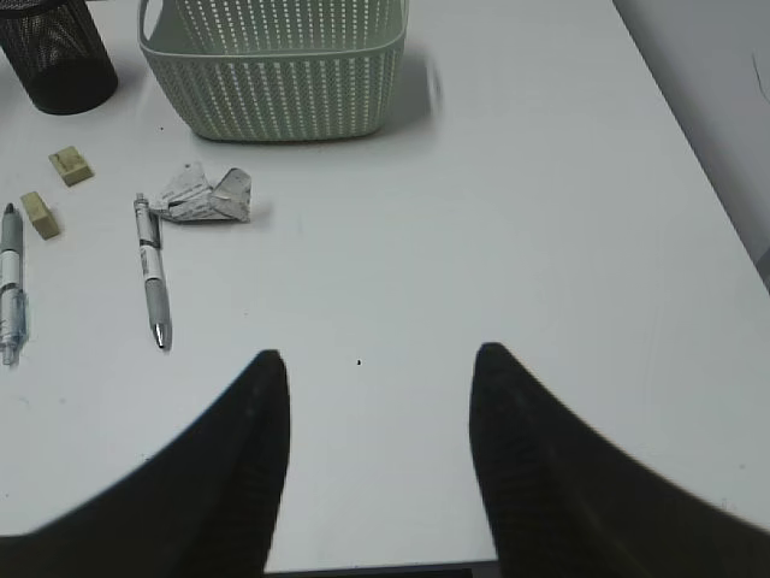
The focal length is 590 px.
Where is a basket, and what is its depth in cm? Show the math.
Position in the image: (278, 66)
Edge pixels: (153, 71), (396, 71)
Size in pixels = 396 − 153 = 243 px
Actual size ≈ 18.4 cm
Distance = focal length × actual size ÷ size in pixels = 590 × 18.4 ÷ 243 = 44.7 cm
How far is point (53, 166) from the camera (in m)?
0.491
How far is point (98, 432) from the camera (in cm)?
34.8
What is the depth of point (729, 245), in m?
0.424
